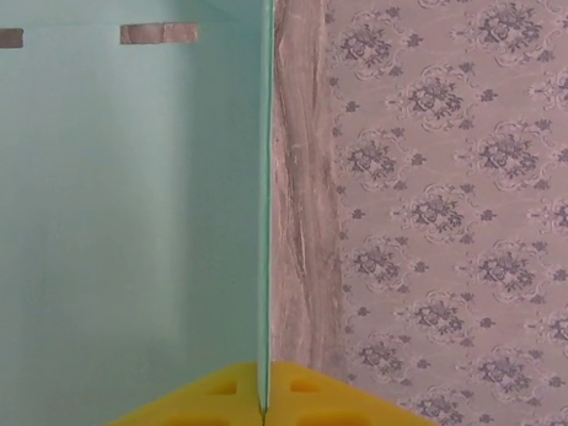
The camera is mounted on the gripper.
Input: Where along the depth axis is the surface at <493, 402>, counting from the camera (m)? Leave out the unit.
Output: 0.533
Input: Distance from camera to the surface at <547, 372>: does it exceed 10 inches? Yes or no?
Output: yes
